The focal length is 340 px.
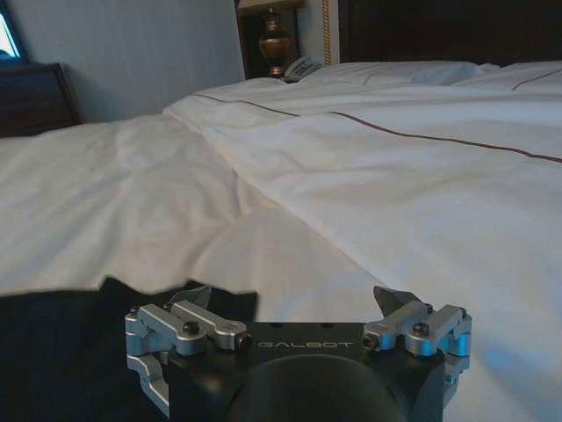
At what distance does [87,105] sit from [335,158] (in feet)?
10.641

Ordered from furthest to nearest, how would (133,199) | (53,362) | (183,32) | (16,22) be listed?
(183,32), (16,22), (133,199), (53,362)

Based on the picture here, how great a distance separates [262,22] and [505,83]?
9.412ft

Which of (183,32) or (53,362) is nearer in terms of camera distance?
(53,362)

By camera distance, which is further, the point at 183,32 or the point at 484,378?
the point at 183,32

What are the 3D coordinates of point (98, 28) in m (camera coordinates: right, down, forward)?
(-1.505, -1.562, 2.872)

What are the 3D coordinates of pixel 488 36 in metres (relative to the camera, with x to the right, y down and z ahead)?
(0.750, -0.629, 1.209)

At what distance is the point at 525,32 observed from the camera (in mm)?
1102

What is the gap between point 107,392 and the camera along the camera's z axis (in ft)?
0.814

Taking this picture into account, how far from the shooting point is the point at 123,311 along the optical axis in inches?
12.65

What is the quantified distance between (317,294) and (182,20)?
3.461 m

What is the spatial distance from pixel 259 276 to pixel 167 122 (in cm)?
88.3

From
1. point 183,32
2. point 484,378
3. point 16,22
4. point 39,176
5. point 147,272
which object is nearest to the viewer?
point 484,378

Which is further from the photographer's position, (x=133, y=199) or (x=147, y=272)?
(x=133, y=199)

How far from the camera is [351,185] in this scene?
1.310 feet

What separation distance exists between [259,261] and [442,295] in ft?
0.599

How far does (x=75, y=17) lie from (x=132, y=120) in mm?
2179

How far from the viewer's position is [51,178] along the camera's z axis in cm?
73.0

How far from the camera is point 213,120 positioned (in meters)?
0.926

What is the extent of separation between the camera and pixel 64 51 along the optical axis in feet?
9.281

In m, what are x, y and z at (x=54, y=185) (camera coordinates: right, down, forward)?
(-0.445, -0.056, 0.682)

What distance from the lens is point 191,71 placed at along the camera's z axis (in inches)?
129.99

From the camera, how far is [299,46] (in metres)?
2.427
